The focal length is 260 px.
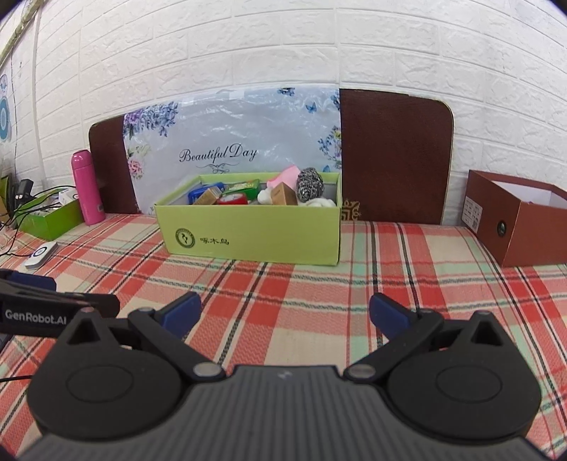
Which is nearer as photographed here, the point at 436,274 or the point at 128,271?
the point at 436,274

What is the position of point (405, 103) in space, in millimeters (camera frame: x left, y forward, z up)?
(-212, 386, 219)

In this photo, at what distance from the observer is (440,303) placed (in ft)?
0.90

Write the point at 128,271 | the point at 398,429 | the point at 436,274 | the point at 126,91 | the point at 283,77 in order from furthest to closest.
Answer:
the point at 126,91 → the point at 283,77 → the point at 128,271 → the point at 436,274 → the point at 398,429

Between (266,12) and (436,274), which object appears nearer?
(436,274)

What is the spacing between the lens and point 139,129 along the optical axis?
50.0 cm

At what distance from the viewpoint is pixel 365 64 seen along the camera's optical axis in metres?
0.39

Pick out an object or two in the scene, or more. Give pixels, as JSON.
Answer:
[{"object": "brown open box", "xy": [517, 216]}]

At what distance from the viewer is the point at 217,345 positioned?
9.73 inches

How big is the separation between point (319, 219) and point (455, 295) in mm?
208

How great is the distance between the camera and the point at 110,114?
52.1cm

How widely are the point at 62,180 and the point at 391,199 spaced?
38.77 inches

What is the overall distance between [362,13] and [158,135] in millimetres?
480

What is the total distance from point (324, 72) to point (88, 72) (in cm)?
63.6

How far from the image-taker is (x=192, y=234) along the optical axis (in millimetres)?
380

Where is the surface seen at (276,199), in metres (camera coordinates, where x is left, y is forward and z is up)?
(0.011, 0.382, 0.044)

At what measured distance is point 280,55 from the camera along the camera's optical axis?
410 millimetres

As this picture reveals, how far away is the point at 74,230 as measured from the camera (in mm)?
528
